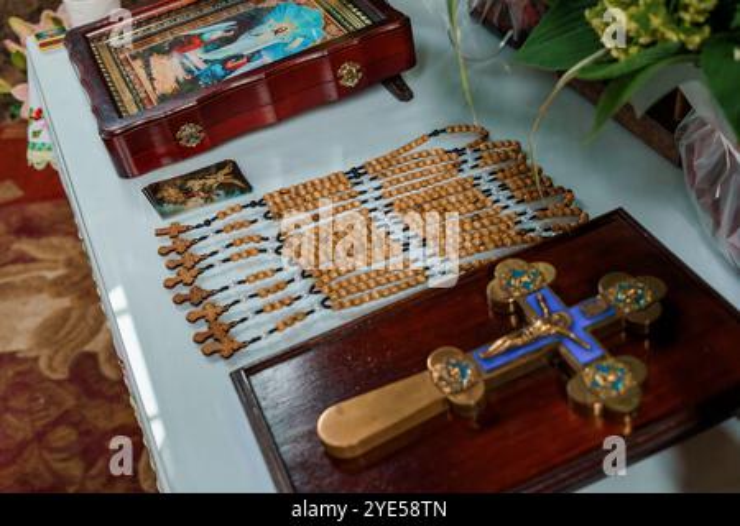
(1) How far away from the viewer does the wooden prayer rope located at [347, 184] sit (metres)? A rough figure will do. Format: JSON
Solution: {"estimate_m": 1.5}
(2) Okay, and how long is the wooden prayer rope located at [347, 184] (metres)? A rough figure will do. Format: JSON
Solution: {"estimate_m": 0.4}
